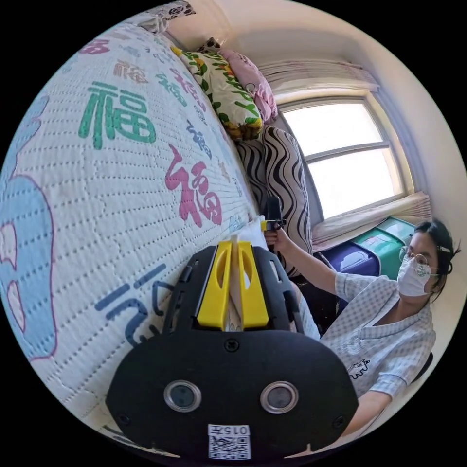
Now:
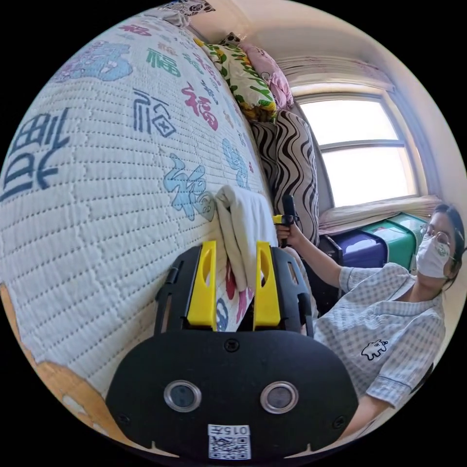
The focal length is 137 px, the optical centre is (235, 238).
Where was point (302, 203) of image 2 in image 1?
[297, 231]
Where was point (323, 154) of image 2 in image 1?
[310, 165]
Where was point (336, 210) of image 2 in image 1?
[327, 223]
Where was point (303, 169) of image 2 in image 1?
[296, 194]
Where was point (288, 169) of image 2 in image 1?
[281, 197]
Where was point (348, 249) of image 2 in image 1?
[341, 266]
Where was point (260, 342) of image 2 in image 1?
on the gripper
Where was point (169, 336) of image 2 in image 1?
on the gripper
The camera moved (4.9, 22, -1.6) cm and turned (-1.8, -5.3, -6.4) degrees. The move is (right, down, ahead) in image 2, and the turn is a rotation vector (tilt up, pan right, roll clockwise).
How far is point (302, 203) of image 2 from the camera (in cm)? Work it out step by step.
Match in image 1: (297, 231)
Lens distortion: too large to triangulate
Depth by eye: about 84.8 cm
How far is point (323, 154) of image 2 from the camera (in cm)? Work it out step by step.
Match in image 1: (310, 165)
Lens distortion: too large to triangulate
Depth by eye: about 137.8 cm
